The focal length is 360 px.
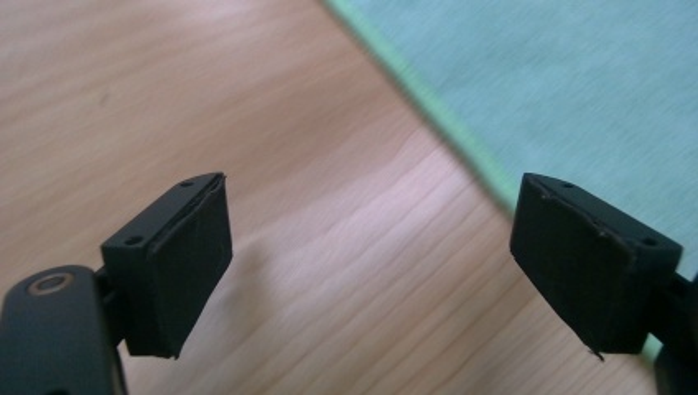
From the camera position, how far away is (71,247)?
0.383 feet

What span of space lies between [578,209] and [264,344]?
0.299 feet

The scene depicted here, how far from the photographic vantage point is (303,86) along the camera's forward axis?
0.489ft

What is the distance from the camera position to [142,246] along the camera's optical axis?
63mm

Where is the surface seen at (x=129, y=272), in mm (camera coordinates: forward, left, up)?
(64, 40, -13)

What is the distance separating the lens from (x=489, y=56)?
0.528 ft

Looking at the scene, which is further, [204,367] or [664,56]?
[664,56]

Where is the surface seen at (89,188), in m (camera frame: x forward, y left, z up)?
(0.126, 0.092, 0.003)

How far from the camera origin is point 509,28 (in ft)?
0.556

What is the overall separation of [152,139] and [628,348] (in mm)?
154

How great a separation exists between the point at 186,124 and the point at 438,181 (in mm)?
99

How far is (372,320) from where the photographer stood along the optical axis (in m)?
0.111

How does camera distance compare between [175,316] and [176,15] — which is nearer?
[175,316]

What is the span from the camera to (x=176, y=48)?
15.5 centimetres

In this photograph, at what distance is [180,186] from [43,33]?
0.440ft

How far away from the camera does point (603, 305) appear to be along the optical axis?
0.069m
